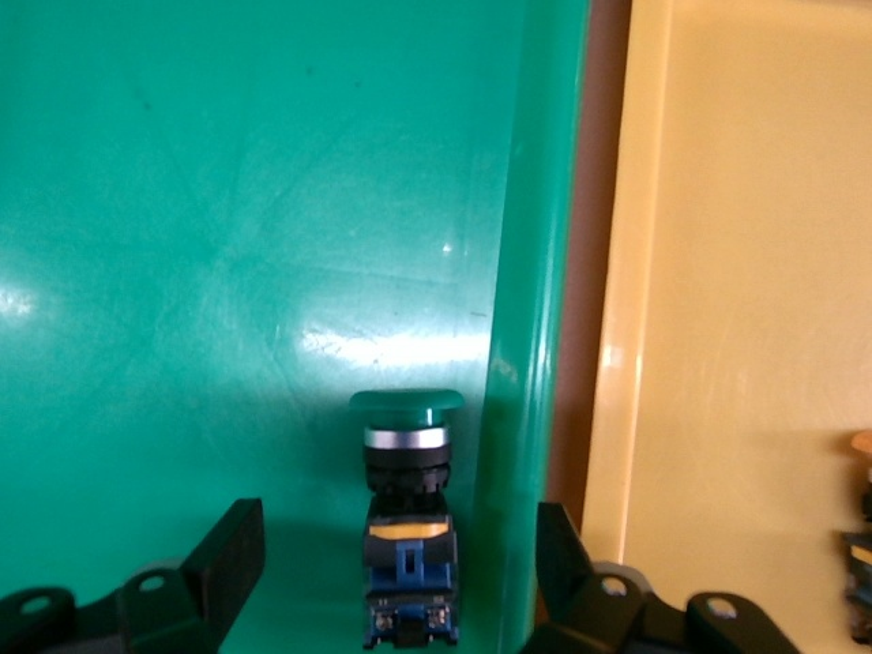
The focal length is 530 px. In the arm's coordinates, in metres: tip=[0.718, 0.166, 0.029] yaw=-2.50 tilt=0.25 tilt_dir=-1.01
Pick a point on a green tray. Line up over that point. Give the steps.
Green tray: pixel (277, 207)
Going straight down, the gripper lands at: (404, 521)
Offset right in the picture ≈ -0.051 m
Offset up in the picture ≈ 0.113 m
Picture right, in the arm's axes = (cos(yaw), sin(yaw)) = (cos(-2.50), sin(-2.50)) = (-0.801, -0.598)
Picture up, in the arm's axes = (-sin(yaw), cos(yaw)) = (0.598, -0.801)
Move = offset right × picture right + offset up × picture up = -0.051 × (-0.801, -0.598) + 0.113 × (0.598, -0.801) = (0.108, -0.060) m
Goal = tip + move = (0.718, 0.166) + (0.108, -0.060) = (0.826, 0.106) m
Distance to move = √(0.108² + (-0.060)²) = 0.124 m
Lined up before moving (within 0.02 m)? 0.124 ≥ 0.02, so no
